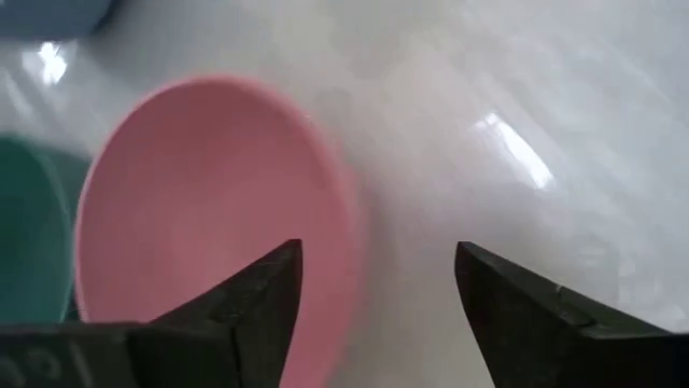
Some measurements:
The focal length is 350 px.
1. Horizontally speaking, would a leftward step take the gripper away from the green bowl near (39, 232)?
nope
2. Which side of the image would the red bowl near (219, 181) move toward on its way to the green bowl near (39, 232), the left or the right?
left
